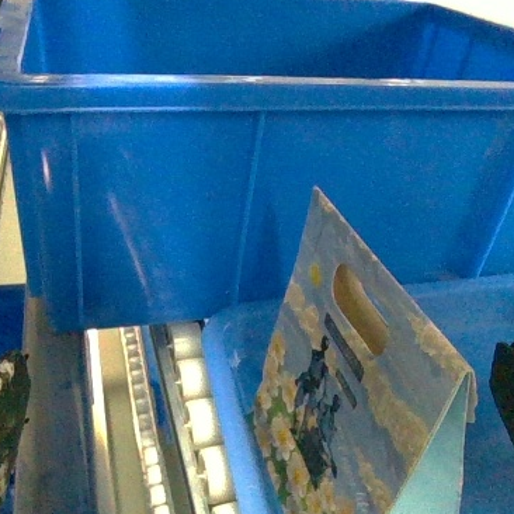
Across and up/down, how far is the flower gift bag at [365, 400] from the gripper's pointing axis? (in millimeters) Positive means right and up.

[50, -99]

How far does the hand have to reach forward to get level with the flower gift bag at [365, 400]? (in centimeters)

8.6

